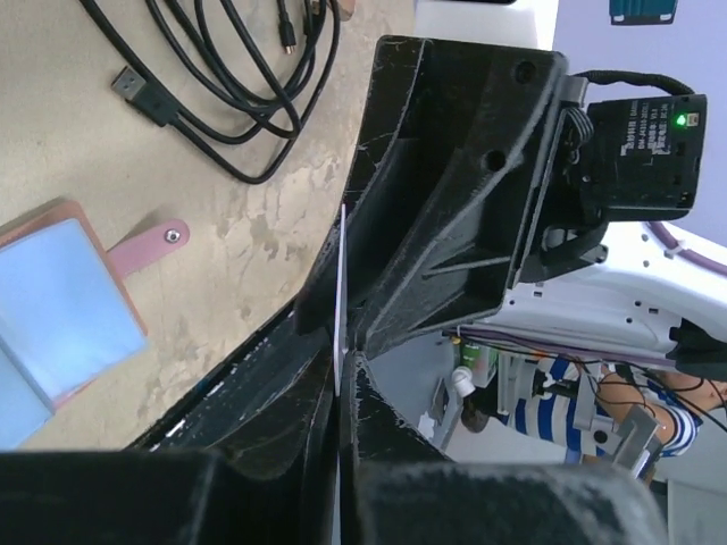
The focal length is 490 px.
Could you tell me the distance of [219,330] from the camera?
41.0cm

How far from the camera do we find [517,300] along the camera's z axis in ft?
1.59

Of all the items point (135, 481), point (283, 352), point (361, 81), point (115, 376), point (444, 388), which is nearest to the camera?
point (135, 481)

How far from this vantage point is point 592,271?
0.34 meters

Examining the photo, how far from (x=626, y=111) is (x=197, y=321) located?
322 millimetres

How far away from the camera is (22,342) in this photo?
0.26 meters

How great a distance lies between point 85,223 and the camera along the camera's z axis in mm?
291

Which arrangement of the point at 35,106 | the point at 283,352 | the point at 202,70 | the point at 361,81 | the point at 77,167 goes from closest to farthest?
the point at 35,106
the point at 77,167
the point at 202,70
the point at 283,352
the point at 361,81

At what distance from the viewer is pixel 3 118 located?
250 mm

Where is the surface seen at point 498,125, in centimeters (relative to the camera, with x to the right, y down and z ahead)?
(4.6, -5.0, 16.6)

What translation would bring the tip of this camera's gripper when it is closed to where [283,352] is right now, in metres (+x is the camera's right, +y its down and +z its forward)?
(-0.073, 0.054, 0.336)

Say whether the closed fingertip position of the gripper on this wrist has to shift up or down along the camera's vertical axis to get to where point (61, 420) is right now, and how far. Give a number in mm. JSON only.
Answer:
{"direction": "down", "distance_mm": 65}

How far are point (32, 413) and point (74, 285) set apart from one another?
7.3cm

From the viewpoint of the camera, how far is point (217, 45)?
0.37 m

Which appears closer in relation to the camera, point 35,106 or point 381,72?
point 381,72

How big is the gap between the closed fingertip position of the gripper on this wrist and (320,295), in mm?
38

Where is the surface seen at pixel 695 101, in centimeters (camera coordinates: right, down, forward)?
(15.3, -7.9, 22.2)

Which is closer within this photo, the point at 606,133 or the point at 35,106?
the point at 606,133

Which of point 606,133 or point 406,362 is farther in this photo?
point 406,362

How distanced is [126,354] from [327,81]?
0.34 meters

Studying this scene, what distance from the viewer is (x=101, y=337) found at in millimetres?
298

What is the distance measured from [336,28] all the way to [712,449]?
2.95 meters

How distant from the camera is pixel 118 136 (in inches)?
12.15

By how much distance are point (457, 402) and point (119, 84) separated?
943mm

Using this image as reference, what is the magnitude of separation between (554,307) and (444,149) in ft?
1.10

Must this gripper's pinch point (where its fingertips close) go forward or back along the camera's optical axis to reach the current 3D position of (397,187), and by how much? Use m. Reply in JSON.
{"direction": "forward", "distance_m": 0.048}

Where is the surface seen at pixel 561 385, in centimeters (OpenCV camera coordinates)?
(61.5, 35.0, 149.5)
